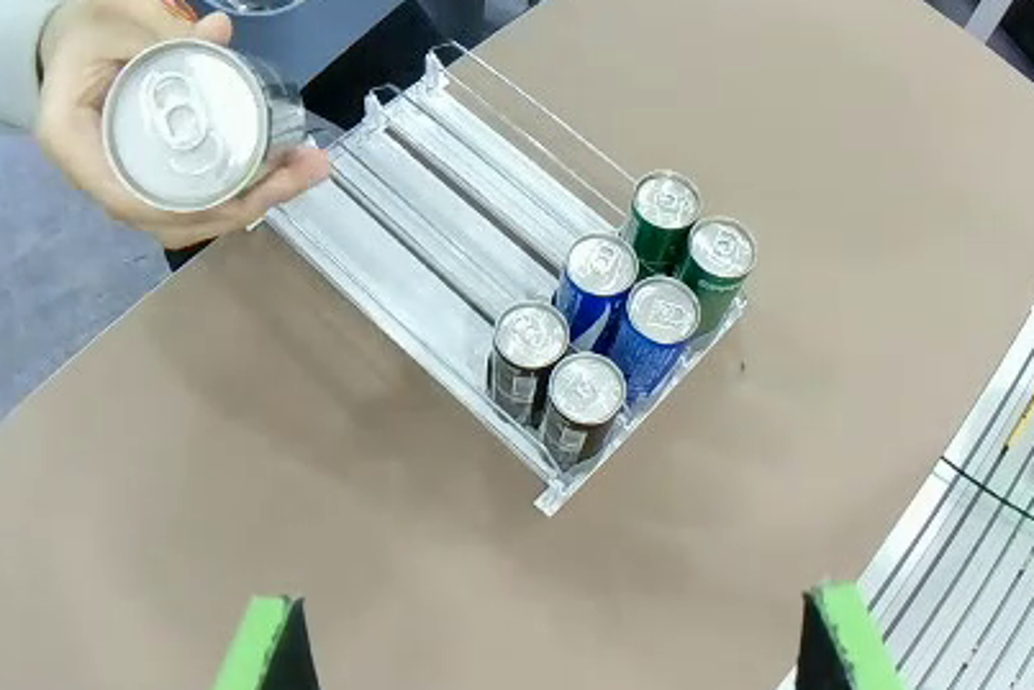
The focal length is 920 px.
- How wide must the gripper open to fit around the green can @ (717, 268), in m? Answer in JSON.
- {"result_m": 0.044}
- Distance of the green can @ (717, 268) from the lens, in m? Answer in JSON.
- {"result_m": 0.648}
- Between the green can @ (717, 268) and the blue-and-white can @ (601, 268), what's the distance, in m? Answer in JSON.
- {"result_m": 0.083}
